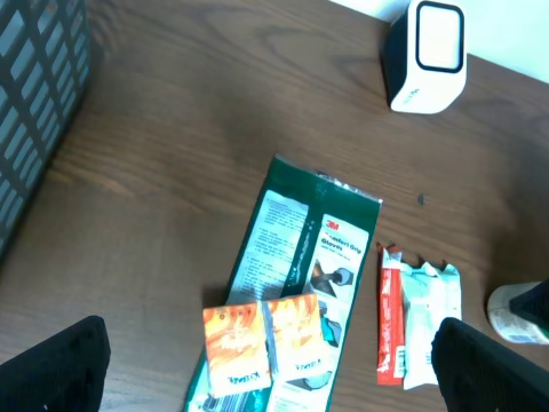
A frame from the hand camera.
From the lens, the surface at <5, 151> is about 256 millimetres away.
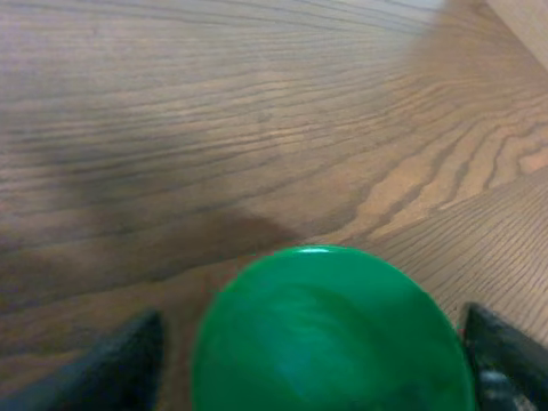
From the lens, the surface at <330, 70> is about 307 millimetres away.
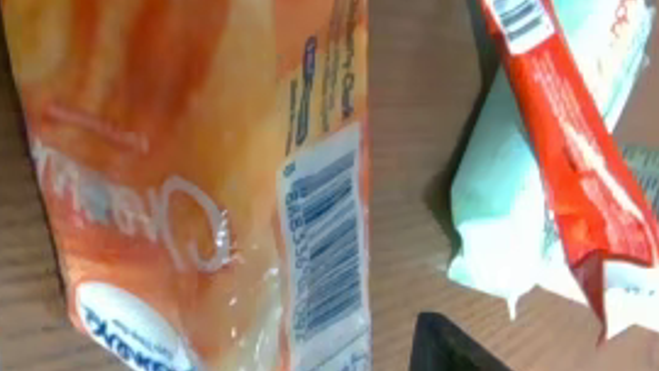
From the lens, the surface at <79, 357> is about 147 millimetres away.
